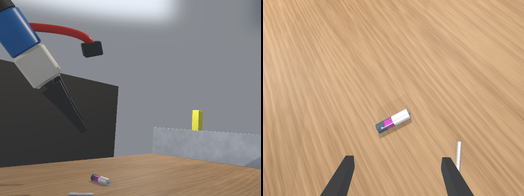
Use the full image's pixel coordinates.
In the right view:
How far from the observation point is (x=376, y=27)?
317mm

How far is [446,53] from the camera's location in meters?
0.258

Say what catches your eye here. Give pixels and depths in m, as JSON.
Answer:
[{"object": "battery", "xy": [393, 121], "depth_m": 0.237}]

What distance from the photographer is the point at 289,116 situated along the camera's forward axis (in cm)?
31.7

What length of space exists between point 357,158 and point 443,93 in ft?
0.509

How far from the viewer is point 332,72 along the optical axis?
1.037 feet

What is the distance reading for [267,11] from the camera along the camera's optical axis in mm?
449

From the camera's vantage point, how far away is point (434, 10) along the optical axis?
0.289 meters

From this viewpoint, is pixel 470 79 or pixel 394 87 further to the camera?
pixel 394 87

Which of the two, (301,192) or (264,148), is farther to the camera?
(264,148)

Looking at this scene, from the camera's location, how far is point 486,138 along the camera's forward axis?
209 millimetres

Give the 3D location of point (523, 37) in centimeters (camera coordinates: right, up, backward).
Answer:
(17.3, 8.1, -23.1)

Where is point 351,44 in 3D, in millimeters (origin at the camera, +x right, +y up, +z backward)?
(-78, 100, -323)

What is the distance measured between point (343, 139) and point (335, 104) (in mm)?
64

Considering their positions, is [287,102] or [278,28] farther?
[278,28]

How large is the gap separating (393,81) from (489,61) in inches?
5.39

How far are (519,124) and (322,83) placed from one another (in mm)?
304

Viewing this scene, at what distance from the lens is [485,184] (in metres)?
0.196
